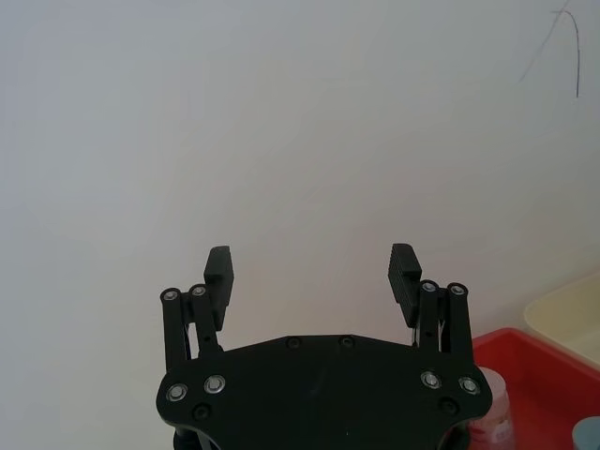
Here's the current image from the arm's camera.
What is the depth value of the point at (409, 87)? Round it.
About 42 cm.
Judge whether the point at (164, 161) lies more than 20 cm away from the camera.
Yes.
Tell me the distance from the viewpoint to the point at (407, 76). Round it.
About 42 cm.
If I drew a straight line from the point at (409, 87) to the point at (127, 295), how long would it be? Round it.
About 39 cm.
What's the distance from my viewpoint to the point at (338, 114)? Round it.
About 41 cm.
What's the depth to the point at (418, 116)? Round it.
About 43 cm.
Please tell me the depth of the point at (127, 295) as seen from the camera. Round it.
About 39 cm.
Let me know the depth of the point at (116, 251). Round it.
About 38 cm.
